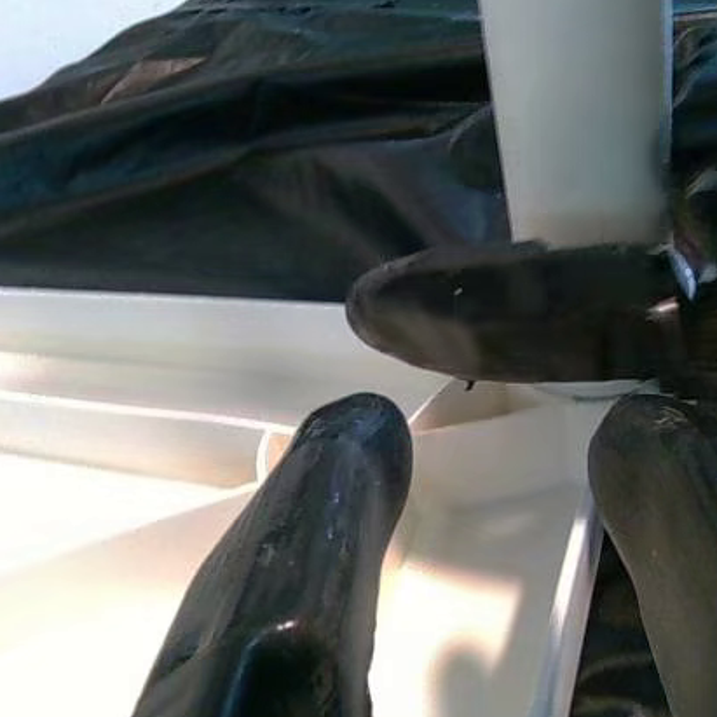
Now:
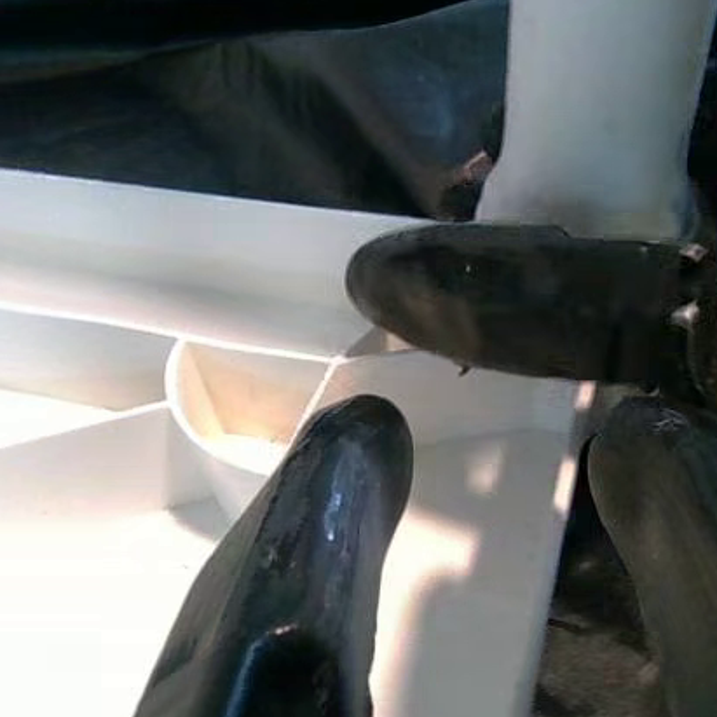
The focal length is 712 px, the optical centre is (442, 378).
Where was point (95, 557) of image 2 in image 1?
hidden
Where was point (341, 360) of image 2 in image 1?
hidden
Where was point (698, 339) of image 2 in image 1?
moved
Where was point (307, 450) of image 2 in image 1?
on the gripper
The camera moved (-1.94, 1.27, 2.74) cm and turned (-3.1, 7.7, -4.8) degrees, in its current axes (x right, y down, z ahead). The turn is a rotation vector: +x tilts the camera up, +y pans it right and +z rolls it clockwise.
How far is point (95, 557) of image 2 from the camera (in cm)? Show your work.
In image 1: hidden, so can't triangulate
Estimated depth ≈ 18.5 cm
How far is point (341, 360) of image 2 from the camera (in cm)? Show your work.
In image 1: hidden, so can't triangulate
Estimated depth ≈ 17.1 cm
